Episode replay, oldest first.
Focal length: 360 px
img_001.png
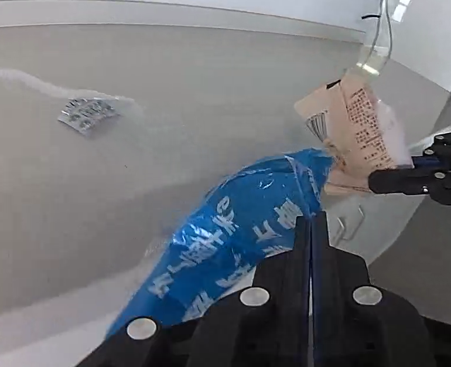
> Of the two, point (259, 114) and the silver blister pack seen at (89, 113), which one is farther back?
point (259, 114)
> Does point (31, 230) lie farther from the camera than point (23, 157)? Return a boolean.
false
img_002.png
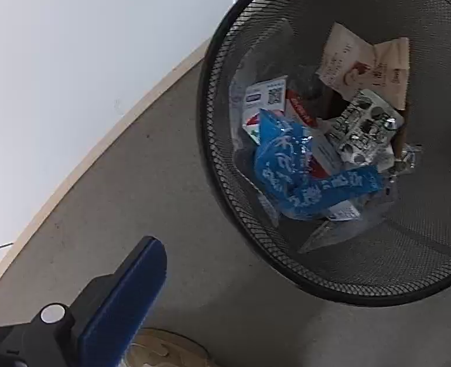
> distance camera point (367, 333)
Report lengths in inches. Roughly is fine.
19 inches
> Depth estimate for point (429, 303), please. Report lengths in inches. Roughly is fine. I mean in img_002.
19 inches
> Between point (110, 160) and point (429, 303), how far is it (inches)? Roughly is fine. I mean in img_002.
21 inches
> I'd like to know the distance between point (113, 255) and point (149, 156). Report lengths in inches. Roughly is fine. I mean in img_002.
6 inches
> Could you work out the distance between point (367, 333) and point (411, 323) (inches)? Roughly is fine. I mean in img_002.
3 inches
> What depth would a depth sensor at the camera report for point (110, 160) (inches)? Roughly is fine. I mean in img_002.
21 inches
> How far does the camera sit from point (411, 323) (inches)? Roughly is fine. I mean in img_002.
19 inches
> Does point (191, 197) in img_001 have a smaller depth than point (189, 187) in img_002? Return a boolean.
true
